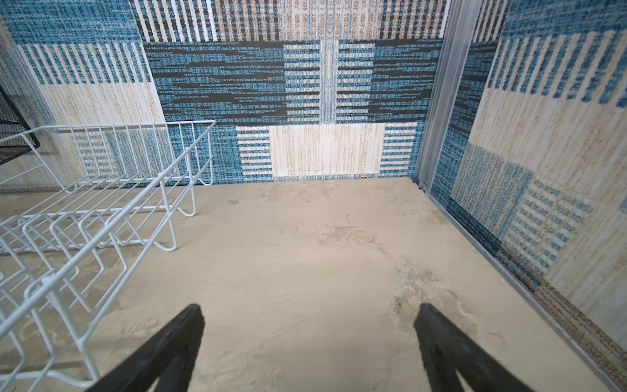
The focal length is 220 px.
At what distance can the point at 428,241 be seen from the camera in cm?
32.4

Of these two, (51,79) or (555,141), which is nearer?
(555,141)

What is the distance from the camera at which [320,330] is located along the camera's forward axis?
21.9 centimetres

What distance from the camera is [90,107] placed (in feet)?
1.431

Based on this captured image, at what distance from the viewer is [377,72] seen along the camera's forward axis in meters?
0.436

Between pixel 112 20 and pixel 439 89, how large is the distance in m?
0.604

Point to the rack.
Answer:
(101, 217)

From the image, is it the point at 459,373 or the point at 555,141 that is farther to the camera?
the point at 555,141

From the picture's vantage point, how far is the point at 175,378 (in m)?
0.080

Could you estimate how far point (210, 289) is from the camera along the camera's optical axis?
25.9 cm

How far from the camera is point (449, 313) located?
9.13 inches

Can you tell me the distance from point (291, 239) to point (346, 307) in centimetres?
12.2

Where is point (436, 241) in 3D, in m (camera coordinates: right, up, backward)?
(0.184, -0.066, -0.322)

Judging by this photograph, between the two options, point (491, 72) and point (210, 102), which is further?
point (210, 102)

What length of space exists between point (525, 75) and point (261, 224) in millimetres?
420

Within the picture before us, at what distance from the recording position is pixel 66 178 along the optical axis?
0.488 m

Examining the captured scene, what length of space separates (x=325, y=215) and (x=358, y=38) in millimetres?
314

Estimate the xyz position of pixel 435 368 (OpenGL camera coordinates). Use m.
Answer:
(0.046, -0.061, -0.081)
